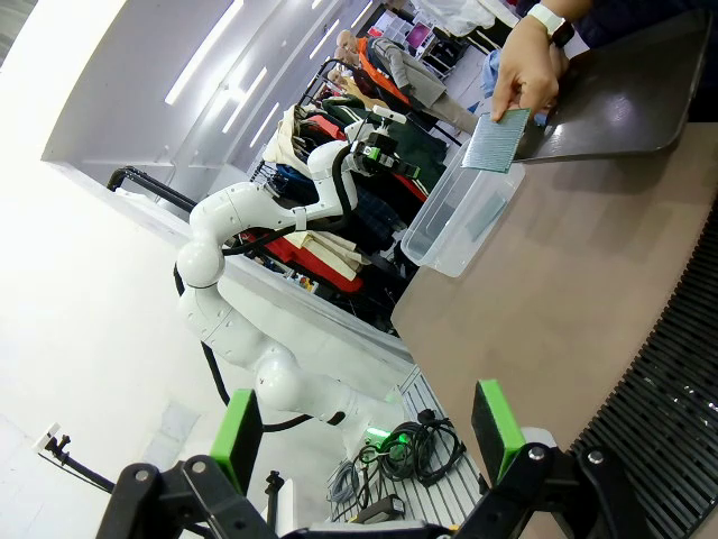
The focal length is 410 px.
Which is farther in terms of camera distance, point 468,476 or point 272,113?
point 272,113

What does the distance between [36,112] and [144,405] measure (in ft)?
5.688

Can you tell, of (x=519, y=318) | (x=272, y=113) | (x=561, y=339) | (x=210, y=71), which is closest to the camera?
(x=561, y=339)

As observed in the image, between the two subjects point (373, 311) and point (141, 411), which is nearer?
point (141, 411)

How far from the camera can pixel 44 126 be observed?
5.102 feet

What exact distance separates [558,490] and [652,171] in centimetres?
56.3

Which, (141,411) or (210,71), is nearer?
(141,411)

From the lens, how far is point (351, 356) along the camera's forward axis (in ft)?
6.821

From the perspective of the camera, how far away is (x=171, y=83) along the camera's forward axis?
105.90 inches

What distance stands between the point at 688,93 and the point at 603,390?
0.368m

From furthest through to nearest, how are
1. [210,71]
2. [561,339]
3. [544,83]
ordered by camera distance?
[210,71] > [561,339] > [544,83]

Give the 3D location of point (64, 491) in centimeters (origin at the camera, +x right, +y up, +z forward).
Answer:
(-189.1, -136.0, 183.3)

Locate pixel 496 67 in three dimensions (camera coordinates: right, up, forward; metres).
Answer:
(0.747, 1.151, 1.924)

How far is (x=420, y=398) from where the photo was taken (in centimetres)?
102.1

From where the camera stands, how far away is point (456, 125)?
3.330 m

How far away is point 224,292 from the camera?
1919 millimetres

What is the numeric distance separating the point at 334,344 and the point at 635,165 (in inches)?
67.77

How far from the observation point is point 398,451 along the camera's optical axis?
0.904 metres

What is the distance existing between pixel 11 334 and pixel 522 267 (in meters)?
2.631

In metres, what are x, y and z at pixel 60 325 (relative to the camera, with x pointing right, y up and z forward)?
(-1.661, -0.256, 1.805)

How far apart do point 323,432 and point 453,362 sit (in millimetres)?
1492

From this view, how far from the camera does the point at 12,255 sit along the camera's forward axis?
5.493 ft

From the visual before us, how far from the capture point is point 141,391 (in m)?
1.959
